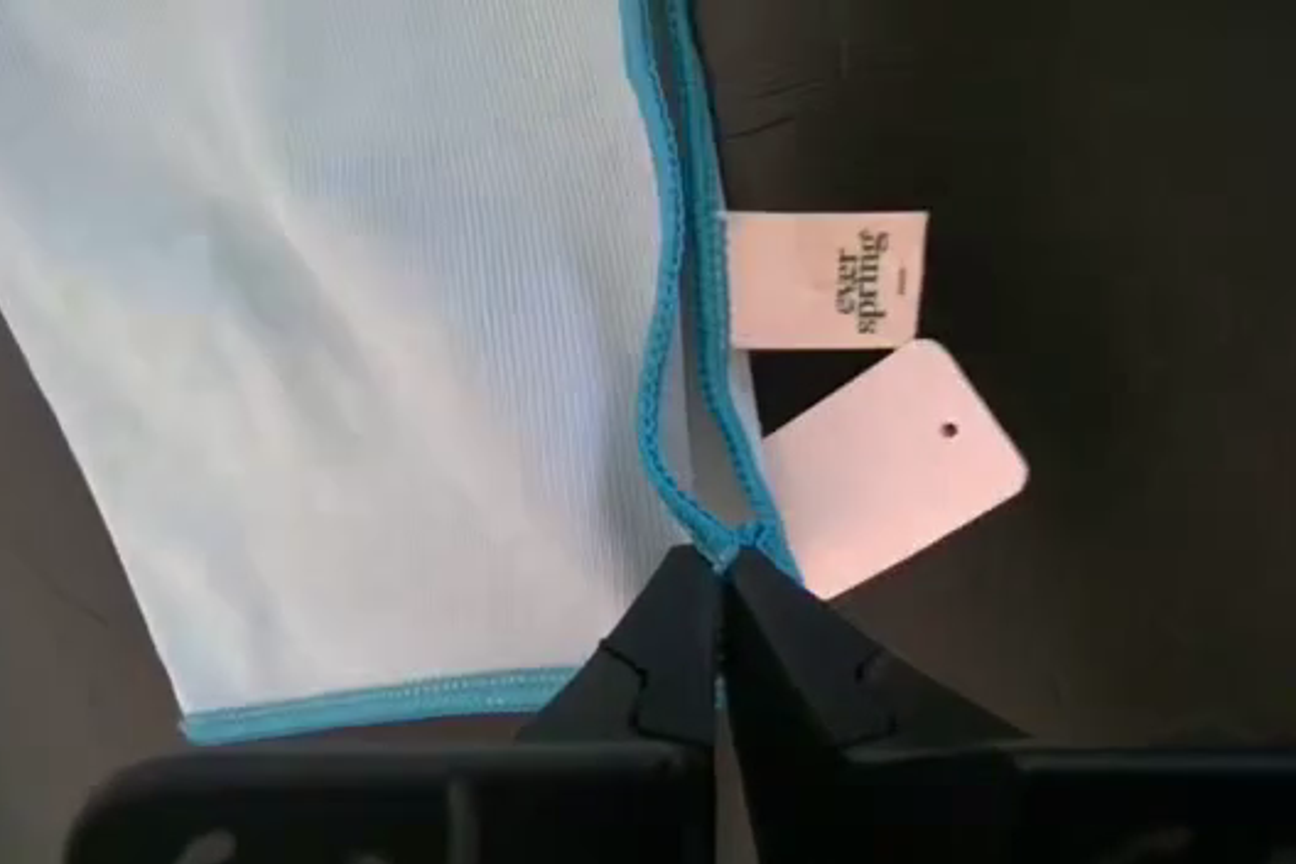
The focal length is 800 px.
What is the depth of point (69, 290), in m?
0.18
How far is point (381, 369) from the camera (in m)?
0.16
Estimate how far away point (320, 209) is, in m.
0.16
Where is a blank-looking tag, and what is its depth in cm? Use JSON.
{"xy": [892, 465], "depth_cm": 15.1}
